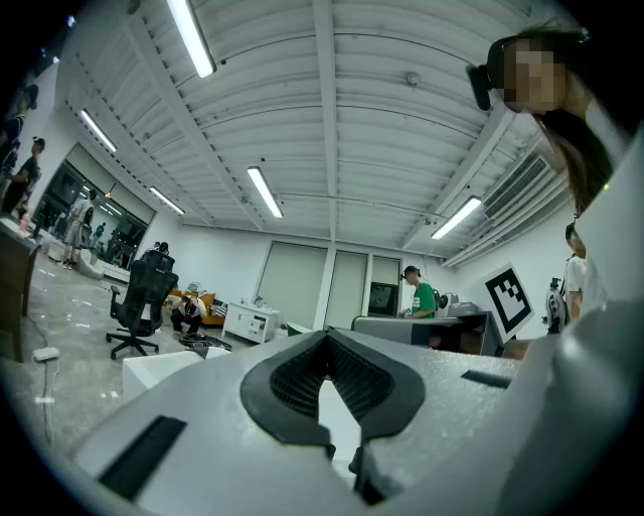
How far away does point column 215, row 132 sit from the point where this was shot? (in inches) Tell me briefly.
Seen from the camera, point column 215, row 132 lies at a depth of 60.5 in.
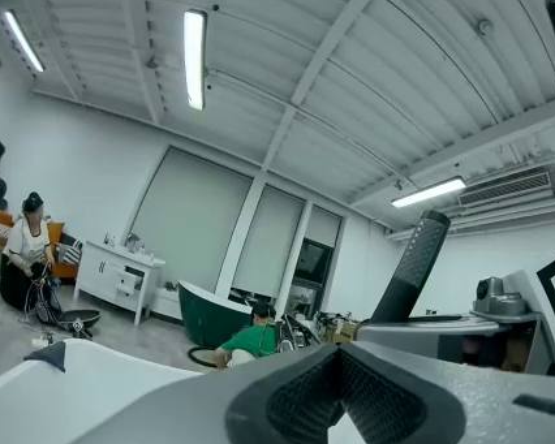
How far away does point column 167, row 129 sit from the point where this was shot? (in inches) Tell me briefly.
Seen from the camera, point column 167, row 129 lies at a depth of 121.6 in.
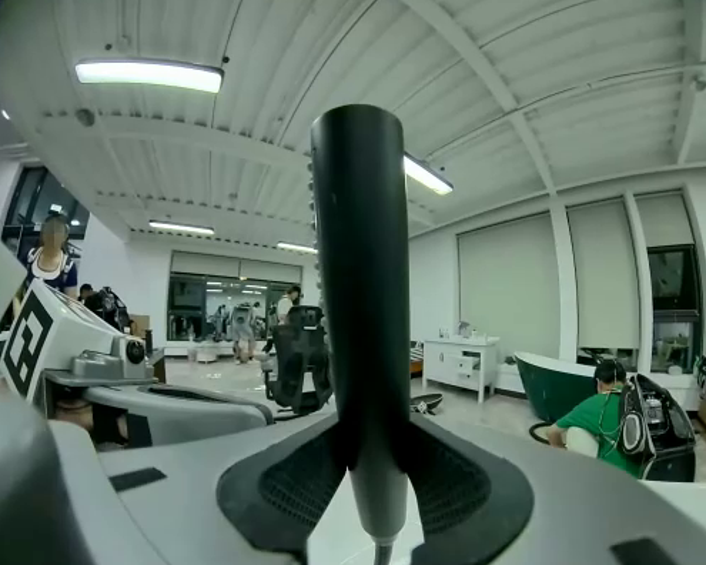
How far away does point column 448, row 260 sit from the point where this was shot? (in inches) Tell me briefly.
Seen from the camera, point column 448, row 260 lies at a depth of 138.4 in.
